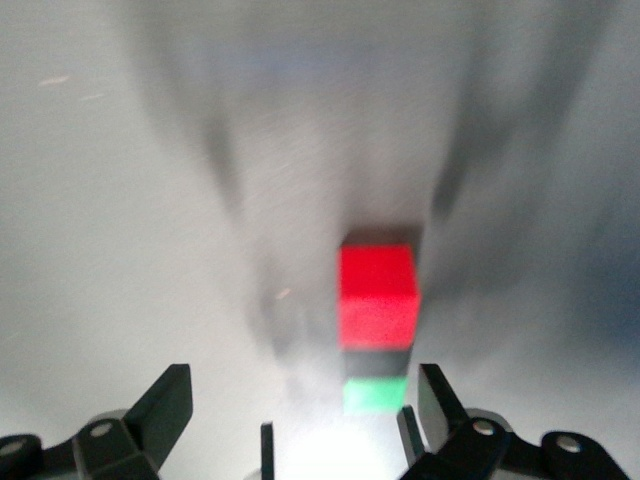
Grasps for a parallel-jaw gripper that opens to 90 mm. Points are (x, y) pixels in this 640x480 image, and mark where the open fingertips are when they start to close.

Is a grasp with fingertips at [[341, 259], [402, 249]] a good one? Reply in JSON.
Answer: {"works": false, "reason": "too_narrow"}

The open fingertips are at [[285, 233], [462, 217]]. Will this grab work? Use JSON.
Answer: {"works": false, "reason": "misses"}

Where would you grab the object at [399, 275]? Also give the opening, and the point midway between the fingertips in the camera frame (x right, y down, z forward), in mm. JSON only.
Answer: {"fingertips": [[314, 282], [425, 277]], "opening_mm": 56, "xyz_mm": [24, 19, 196]}

